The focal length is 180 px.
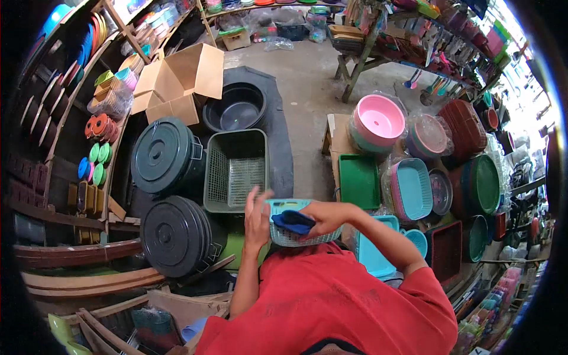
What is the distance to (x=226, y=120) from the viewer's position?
155.3 cm

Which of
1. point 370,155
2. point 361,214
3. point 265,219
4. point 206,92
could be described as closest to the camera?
point 361,214

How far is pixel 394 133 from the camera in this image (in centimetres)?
90.0

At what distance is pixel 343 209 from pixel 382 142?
2.396 feet

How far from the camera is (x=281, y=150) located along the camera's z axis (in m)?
1.681

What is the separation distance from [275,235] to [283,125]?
146.3 cm

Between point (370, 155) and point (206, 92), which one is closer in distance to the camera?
point (370, 155)

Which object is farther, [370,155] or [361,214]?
[370,155]

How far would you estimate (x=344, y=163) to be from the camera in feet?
3.979

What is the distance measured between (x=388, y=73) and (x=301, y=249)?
2947mm

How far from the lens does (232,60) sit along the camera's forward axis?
82.19 inches

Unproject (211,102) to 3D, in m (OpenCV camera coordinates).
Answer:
(-0.607, -0.592, 1.382)

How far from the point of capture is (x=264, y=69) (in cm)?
196.0

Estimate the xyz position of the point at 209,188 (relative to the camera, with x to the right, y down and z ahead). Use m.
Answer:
(-0.508, 0.112, 1.204)

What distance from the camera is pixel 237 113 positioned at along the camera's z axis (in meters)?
1.588

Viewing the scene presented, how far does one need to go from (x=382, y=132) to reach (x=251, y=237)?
863mm

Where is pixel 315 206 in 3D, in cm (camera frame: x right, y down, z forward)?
(7.4, 7.6, 40.1)

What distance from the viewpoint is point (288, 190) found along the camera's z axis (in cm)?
153.2

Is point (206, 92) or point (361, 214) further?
point (206, 92)

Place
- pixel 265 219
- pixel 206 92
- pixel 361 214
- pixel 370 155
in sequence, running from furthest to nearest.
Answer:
pixel 206 92
pixel 370 155
pixel 265 219
pixel 361 214

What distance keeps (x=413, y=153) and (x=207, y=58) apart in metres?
1.833

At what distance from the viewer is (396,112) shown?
2.798 feet

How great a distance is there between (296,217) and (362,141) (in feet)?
2.409
